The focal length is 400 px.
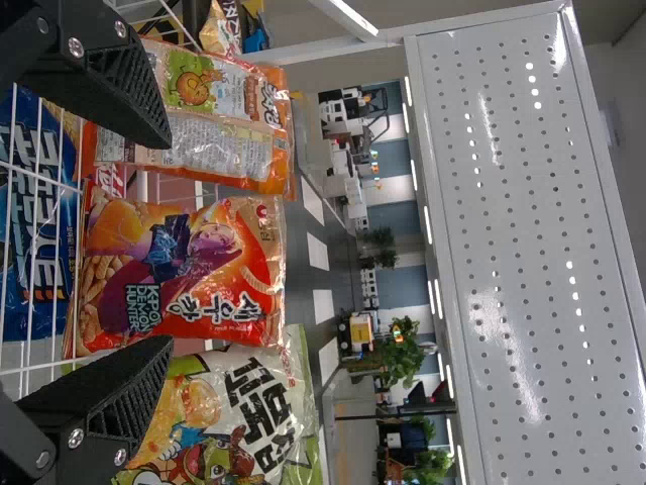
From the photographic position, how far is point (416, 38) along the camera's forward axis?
465mm

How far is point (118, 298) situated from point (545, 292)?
417 millimetres

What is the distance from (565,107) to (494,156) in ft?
0.308

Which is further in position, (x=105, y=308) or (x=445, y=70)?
(x=445, y=70)

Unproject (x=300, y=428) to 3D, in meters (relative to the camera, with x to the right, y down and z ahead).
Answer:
(-0.028, 0.196, 0.410)

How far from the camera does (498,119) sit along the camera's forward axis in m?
0.435

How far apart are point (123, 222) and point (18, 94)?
171mm

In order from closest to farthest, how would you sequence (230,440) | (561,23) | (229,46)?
(230,440) < (561,23) < (229,46)

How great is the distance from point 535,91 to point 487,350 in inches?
11.25

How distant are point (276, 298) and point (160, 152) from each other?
7.48 inches

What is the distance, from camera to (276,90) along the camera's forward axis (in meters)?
0.483

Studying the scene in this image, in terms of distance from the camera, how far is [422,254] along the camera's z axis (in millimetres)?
8414

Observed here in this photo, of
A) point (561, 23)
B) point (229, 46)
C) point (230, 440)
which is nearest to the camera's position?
point (230, 440)

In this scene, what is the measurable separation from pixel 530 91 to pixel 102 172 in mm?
488

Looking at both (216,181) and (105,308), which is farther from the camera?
(216,181)

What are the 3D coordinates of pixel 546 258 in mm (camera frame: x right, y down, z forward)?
(224, 18, 405)

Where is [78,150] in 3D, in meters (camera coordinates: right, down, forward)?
(-0.269, -0.097, 0.425)

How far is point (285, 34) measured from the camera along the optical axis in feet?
6.567

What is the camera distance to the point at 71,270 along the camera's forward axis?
16.24 inches

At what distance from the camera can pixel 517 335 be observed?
0.398 metres

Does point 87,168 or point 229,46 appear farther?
point 229,46

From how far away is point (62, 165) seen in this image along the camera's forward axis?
16.19 inches

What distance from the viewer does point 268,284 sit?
0.411m
